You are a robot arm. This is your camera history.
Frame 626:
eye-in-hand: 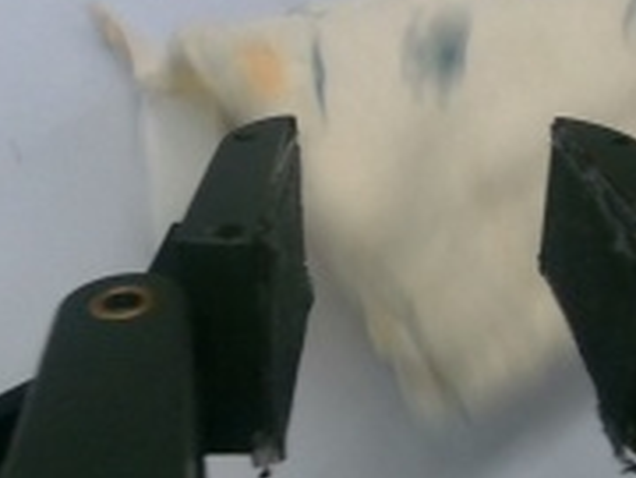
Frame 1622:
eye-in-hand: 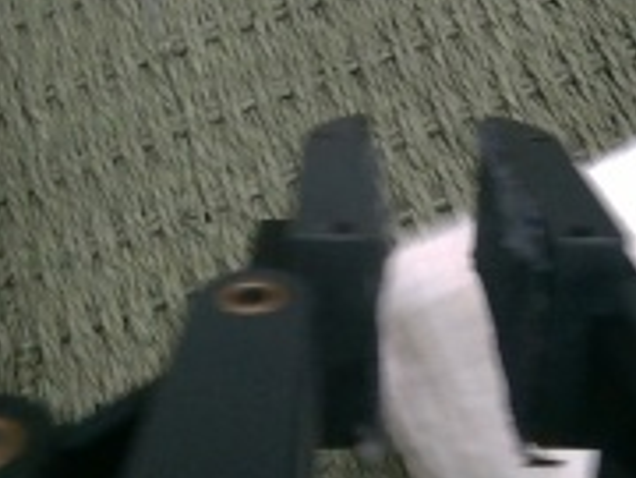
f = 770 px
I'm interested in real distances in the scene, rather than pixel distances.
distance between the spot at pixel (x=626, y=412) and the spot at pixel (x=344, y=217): 3.5 centimetres
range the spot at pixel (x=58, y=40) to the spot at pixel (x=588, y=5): 15.4 centimetres
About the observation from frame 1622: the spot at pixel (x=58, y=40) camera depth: 22.7 centimetres
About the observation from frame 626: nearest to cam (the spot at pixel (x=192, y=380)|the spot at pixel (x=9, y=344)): the spot at pixel (x=192, y=380)
